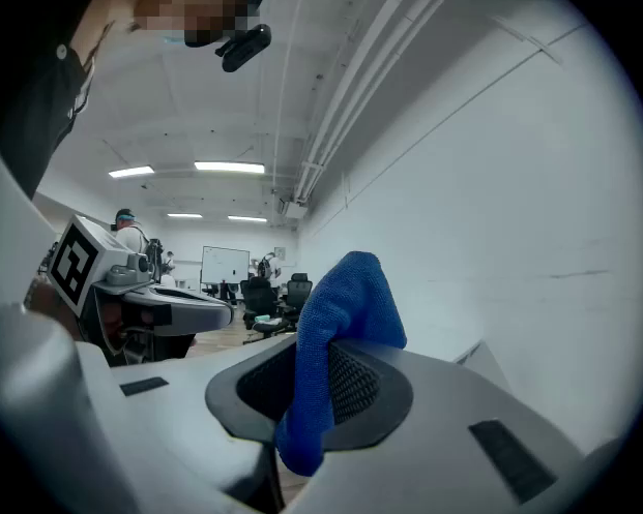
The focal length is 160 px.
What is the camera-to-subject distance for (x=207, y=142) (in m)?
2.483

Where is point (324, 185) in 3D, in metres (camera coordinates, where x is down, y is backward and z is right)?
(-1.693, -3.514, 0.078)

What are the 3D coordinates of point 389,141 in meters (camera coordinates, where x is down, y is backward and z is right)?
(-1.242, -1.381, 0.739)

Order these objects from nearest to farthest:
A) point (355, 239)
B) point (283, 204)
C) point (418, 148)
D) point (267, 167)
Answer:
point (418, 148)
point (355, 239)
point (267, 167)
point (283, 204)

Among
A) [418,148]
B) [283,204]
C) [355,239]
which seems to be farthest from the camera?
[283,204]

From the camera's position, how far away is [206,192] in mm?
4269

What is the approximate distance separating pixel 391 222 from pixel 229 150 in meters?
3.748

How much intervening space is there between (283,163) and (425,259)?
3.730m

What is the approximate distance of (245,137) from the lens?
2.552 metres

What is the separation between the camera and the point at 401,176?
1275 millimetres

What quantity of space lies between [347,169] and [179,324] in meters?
2.831

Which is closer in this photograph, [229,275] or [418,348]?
[418,348]

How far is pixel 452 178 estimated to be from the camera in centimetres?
79.1

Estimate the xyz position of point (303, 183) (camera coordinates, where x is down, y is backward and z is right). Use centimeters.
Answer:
(-146.3, -292.9, -34.6)

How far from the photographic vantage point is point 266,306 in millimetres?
2433

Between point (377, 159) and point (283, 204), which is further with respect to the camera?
point (283, 204)

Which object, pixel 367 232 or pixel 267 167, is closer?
pixel 367 232

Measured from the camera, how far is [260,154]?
10.093 ft

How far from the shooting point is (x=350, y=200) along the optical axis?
227.9 cm

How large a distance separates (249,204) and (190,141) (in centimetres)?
305.3

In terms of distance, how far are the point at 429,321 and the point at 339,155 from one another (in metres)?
3.070

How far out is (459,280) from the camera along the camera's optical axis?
30.53 inches

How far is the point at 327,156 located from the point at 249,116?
1725 millimetres
